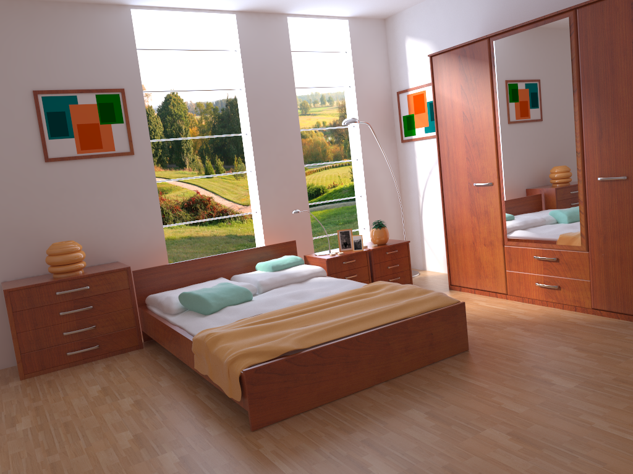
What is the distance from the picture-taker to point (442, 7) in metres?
4.92

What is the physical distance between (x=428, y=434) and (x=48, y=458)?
1.71 metres

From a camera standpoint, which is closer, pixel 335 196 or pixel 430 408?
pixel 430 408

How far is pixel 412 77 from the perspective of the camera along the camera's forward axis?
17.7 ft

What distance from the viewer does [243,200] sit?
7.04 metres

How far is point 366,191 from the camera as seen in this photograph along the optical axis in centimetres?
557

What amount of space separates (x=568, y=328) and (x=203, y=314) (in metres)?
2.32

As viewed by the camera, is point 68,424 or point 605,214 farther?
point 605,214

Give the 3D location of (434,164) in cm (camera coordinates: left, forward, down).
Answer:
(-115, 532, -70)

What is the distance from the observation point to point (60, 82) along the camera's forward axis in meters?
4.05

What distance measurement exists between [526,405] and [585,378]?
17.3 inches

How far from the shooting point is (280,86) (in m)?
5.00

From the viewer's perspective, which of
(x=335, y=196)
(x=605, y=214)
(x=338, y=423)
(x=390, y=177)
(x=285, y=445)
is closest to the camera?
(x=285, y=445)

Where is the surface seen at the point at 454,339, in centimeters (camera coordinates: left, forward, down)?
(-81, 319, 60)

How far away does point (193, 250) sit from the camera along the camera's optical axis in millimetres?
6801

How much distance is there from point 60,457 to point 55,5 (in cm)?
319

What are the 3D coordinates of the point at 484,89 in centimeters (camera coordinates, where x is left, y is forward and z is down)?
(-126, 410, -111)

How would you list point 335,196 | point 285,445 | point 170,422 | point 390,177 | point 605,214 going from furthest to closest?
point 335,196, point 390,177, point 605,214, point 170,422, point 285,445

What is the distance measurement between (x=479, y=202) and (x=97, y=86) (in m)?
3.08

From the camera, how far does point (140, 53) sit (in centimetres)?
636

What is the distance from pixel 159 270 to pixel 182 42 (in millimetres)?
3522

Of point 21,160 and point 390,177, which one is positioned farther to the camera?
point 390,177

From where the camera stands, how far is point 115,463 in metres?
2.39
